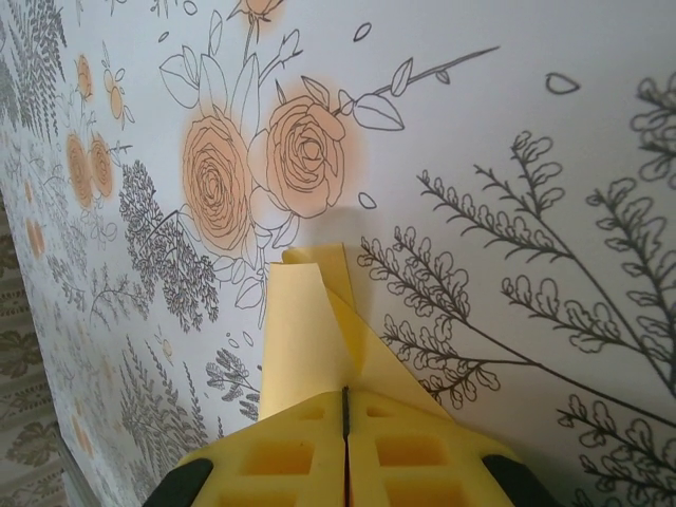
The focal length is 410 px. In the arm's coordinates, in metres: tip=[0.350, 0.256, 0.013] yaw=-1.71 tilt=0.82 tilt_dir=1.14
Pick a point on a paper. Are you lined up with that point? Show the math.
Paper: pixel (301, 329)
Going straight down, the gripper lands at: (354, 405)
Offset right in the picture ≈ -0.007 m
Offset up in the picture ≈ 0.020 m
Picture right, in the arm's axes = (cos(yaw), sin(yaw)) = (cos(-1.71), sin(-1.71)) = (-0.139, -0.990)
Picture up, in the arm's axes = (-sin(yaw), cos(yaw)) = (0.990, -0.139)
Move = offset right × picture right + offset up × picture up = -0.007 × (-0.139, -0.990) + 0.020 × (0.990, -0.139) = (0.021, 0.004) m
Goal = tip + move = (0.350, 0.256) + (0.021, 0.004) = (0.371, 0.260) m
Distance to move = √(0.021² + 0.004²) = 0.021 m
Lined up (within 0.02 m)? 0.021 ≥ 0.02, so no
